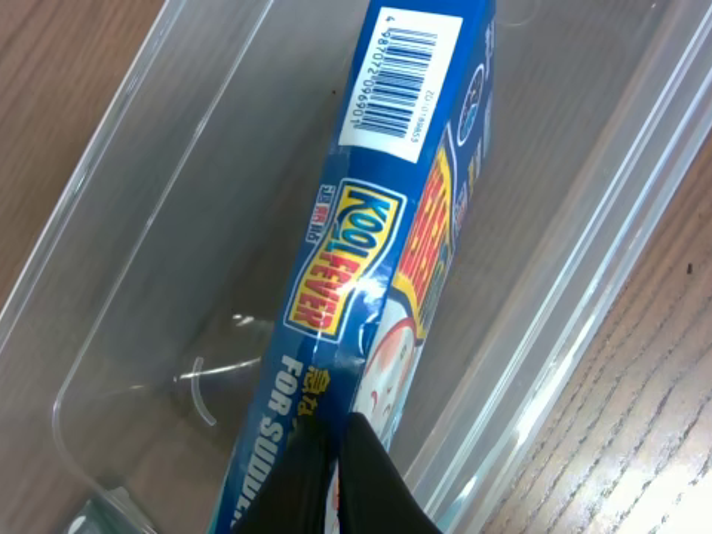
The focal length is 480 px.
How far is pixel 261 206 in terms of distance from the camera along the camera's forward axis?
223 millimetres

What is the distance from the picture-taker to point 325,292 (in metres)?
0.086

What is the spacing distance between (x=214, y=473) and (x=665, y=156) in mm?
228

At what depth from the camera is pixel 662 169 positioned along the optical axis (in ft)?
0.632

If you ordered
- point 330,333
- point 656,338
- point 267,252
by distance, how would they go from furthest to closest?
point 267,252, point 656,338, point 330,333

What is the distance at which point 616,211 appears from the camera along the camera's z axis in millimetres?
194

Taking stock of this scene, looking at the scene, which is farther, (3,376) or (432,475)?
(3,376)

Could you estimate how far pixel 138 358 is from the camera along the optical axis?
0.226 m

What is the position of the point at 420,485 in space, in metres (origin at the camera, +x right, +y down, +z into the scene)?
(0.025, 0.087, 0.193)

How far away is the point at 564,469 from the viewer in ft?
0.609

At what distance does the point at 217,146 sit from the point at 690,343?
0.215 m

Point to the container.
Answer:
(20, 349)

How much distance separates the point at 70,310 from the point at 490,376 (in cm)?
20.5

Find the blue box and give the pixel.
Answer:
[396,282]

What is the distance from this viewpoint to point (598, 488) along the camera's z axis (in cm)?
18.3

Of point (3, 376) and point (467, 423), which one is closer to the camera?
point (467, 423)

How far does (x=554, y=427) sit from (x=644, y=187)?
9.9 cm

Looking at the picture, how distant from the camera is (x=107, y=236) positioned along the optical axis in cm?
23.7

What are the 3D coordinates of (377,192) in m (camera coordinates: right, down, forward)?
(0.004, -0.014, 0.088)
